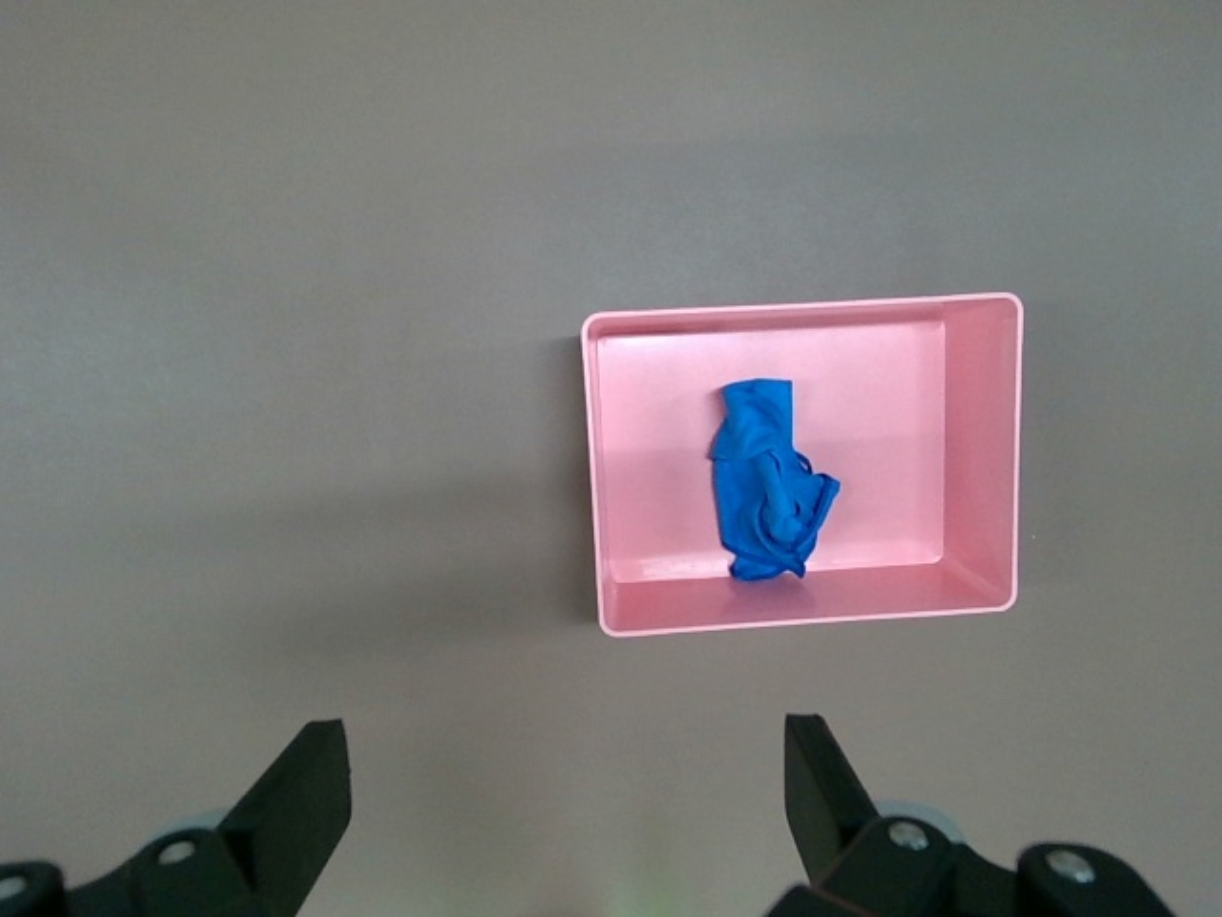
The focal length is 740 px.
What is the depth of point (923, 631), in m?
0.657
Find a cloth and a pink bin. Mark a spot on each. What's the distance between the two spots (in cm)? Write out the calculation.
Cloth: pixel (768, 478), depth ~ 57.1 cm
Pink bin: pixel (800, 606), depth ~ 57.8 cm
Difference across the image ~ 10.4 cm
Depth difference = 57.8 - 57.1 = 0.7 cm
Straight-line distance = sqrt(difference across the image**2 + depth difference**2) = sqrt(10.4**2 + 0.7**2) = 10.4 cm
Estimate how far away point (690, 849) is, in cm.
68.2
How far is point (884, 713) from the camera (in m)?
0.667
